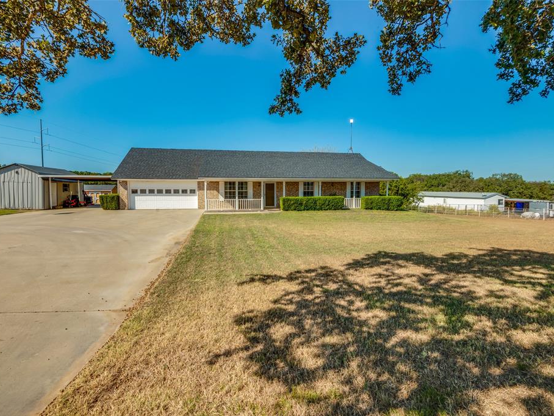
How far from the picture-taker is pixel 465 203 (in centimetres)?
4053

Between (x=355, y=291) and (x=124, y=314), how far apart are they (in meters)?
3.37

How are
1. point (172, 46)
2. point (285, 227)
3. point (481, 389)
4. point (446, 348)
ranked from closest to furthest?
1. point (481, 389)
2. point (446, 348)
3. point (172, 46)
4. point (285, 227)

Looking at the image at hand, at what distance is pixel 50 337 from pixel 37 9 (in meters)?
5.11

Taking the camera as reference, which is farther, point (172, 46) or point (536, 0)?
point (172, 46)

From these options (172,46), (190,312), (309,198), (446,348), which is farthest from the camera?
(309,198)

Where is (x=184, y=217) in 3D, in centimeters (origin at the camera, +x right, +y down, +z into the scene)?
(-542, 58, 1507)

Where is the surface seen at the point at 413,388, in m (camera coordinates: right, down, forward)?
(1.10, 1.45, 2.09)

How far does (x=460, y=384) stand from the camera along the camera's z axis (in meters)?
2.12

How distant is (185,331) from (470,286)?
180 inches

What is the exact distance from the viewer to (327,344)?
268 cm

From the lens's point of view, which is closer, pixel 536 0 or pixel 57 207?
pixel 536 0

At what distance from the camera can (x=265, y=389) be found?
2.07 m

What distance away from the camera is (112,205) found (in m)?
19.4

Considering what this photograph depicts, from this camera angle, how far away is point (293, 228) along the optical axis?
10991 millimetres

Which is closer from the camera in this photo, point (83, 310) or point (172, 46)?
point (83, 310)

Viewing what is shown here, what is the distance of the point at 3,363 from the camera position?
240 centimetres

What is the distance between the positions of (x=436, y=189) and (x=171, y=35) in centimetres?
8201

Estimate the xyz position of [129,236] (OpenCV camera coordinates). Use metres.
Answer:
(-5.23, 1.00, 9.08)

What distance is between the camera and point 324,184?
20.8m

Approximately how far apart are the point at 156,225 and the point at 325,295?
33.6 ft

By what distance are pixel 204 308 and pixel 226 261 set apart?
2434 millimetres

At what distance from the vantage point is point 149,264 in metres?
5.69
